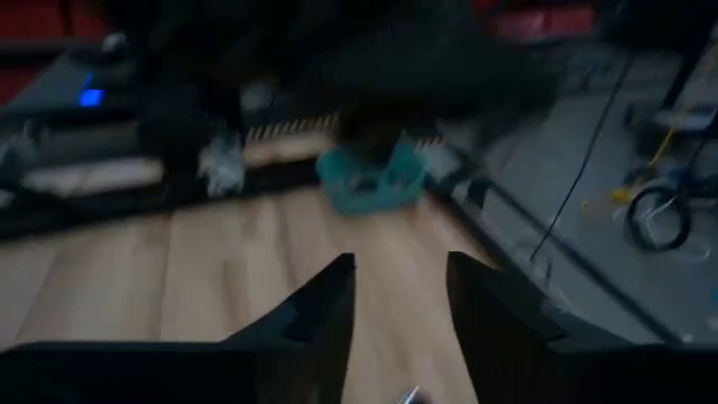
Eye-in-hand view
8 inches: is the spot at pixel (40, 304) farther than that from the camera? (yes/no)
=> yes
Could you estimate how much farther the spot at pixel (540, 237) is from the camera than the spot at pixel (121, 237)? [inches]
=> 49.6 inches
Quick one: depth of the spot at pixel (700, 82)? [inches]
=> 105.0 inches
